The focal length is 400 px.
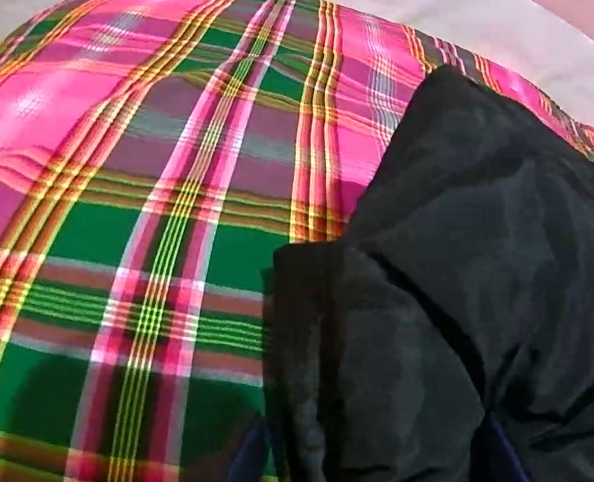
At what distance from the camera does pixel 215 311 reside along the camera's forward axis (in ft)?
0.51

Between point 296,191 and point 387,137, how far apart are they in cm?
12.6

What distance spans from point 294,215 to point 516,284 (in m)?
0.12

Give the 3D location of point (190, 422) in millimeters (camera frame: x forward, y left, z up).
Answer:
(120, 38, -58)

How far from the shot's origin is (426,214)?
11.8cm

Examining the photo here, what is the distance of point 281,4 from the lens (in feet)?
1.54

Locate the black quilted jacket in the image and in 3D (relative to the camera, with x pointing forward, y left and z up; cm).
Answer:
[539, 321], at (11.0, -7.8, -2.4)

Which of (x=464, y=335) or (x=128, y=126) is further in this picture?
(x=128, y=126)

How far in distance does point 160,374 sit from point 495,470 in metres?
0.11

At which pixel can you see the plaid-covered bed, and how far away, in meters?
(86, 224), 0.167 meters

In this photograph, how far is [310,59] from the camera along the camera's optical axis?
36.2 centimetres

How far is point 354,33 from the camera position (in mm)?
459

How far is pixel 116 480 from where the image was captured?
3.87 inches

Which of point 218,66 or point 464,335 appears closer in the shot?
point 464,335

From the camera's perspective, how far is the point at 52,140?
0.20 m

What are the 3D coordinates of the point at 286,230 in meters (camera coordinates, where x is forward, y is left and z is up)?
(0.200, 0.005, 0.005)

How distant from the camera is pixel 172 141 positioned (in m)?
0.23

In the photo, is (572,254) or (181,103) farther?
(181,103)

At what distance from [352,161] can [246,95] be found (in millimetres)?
97
